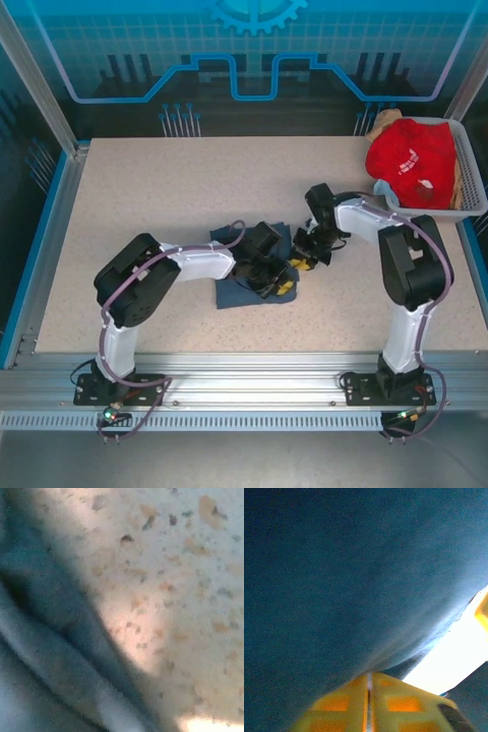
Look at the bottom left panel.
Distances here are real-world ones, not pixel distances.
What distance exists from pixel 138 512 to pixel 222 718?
5.2cm

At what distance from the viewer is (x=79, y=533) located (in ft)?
0.252

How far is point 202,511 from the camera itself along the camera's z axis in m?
0.065

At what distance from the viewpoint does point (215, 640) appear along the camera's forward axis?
0.079 metres

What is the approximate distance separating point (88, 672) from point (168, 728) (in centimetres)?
3.1

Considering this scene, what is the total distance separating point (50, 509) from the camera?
76 mm

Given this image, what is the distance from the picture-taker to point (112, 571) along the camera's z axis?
0.079m

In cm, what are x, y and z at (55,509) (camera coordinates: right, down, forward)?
(-1.3, -1.9, 7.6)

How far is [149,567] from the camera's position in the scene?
0.075 metres

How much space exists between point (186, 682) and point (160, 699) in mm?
10

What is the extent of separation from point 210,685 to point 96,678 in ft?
0.083

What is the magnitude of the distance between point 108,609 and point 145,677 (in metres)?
0.020

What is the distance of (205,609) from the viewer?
76mm

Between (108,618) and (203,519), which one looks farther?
(108,618)

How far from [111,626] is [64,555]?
1.9 cm

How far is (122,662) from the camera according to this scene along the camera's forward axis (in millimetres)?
94

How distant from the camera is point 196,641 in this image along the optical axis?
8.1 centimetres

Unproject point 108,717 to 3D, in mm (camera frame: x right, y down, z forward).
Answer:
(-3, 24, 89)

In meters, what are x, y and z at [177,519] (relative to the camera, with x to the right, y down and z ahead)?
(0.009, -0.015, 0.067)

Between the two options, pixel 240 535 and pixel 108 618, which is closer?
pixel 240 535
